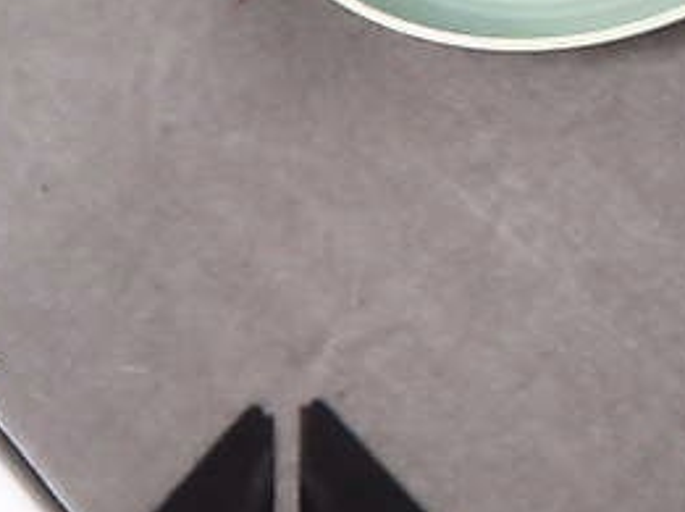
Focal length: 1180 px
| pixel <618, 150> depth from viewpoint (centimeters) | 32.6 |
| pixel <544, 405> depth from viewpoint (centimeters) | 31.9 |
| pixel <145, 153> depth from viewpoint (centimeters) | 36.5 |
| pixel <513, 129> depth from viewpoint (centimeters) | 33.6 |
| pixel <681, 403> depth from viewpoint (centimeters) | 31.0 |
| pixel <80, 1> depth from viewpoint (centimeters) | 38.1 |
